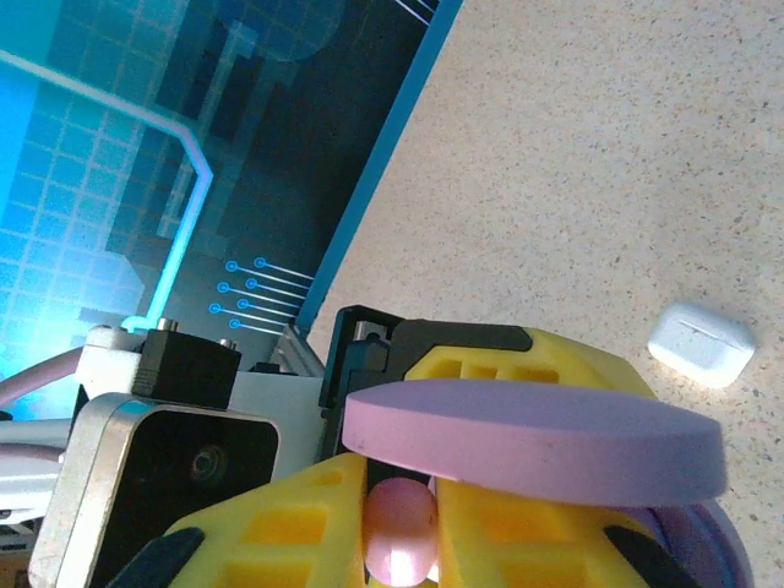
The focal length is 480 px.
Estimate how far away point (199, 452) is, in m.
0.103
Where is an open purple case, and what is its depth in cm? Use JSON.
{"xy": [533, 441], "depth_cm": 5.6}
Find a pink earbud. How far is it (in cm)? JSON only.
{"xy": [399, 529], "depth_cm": 8.0}
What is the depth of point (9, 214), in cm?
56.8
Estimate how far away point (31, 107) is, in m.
0.537
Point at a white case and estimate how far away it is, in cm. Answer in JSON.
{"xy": [701, 346], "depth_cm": 30.8}
